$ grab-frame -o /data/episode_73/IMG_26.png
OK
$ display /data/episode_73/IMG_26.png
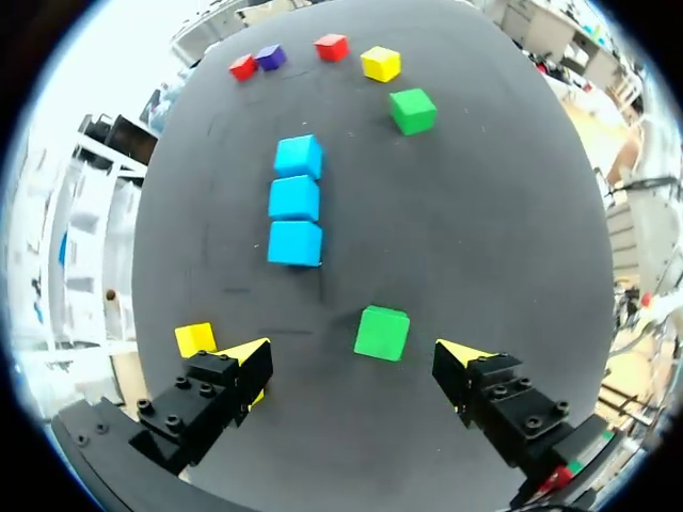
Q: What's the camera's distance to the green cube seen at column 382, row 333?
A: 134 mm
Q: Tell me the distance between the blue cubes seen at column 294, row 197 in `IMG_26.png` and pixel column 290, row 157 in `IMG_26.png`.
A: 37 mm
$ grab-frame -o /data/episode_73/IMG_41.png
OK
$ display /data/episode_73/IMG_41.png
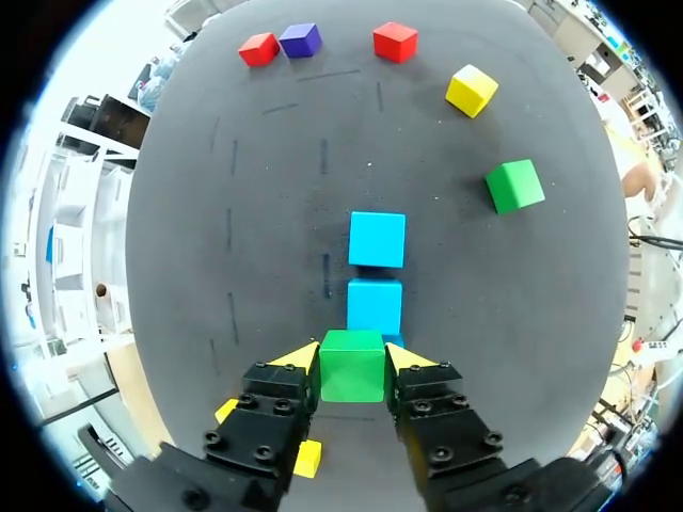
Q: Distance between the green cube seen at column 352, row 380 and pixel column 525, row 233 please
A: 161 mm
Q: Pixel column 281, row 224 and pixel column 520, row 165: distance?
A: 175 mm
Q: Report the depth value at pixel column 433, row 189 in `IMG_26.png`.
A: 167 mm
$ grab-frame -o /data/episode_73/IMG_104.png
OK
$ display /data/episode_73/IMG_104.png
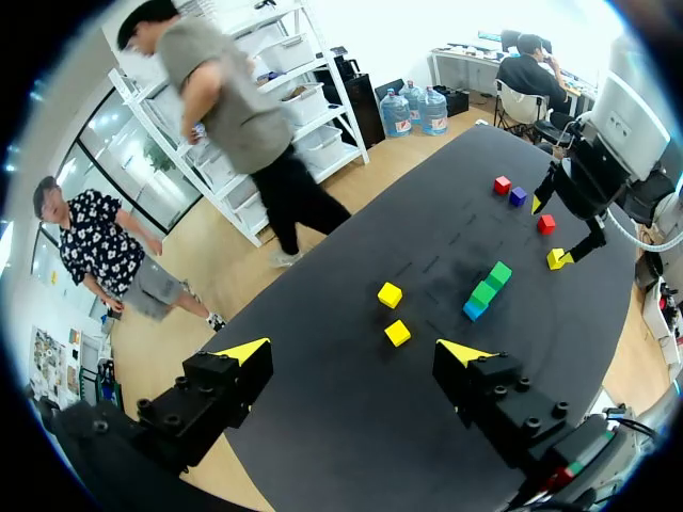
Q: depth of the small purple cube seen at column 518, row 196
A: 385 mm
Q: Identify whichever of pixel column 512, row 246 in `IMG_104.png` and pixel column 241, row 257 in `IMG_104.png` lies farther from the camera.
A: pixel column 241, row 257 in `IMG_104.png`
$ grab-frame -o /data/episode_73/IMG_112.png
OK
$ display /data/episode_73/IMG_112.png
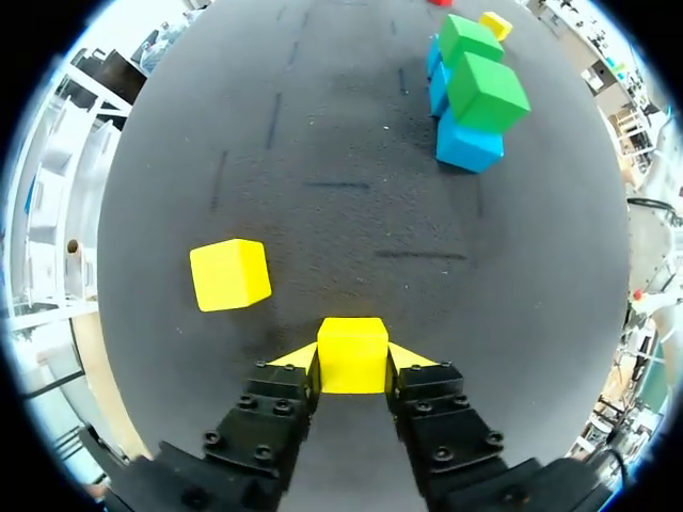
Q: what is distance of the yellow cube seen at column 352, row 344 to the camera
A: 90 mm
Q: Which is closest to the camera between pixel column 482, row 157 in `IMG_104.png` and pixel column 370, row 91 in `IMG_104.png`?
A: pixel column 482, row 157 in `IMG_104.png`
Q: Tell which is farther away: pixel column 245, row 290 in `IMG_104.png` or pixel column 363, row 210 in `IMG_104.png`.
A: pixel column 245, row 290 in `IMG_104.png`
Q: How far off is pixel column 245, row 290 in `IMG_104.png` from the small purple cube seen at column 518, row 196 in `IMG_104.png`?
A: 1568 mm
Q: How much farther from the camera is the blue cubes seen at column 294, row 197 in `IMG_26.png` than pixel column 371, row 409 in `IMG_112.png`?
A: 38 mm
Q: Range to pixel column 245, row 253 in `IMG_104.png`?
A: 1618 mm
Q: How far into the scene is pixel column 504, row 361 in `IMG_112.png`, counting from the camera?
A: 119 mm
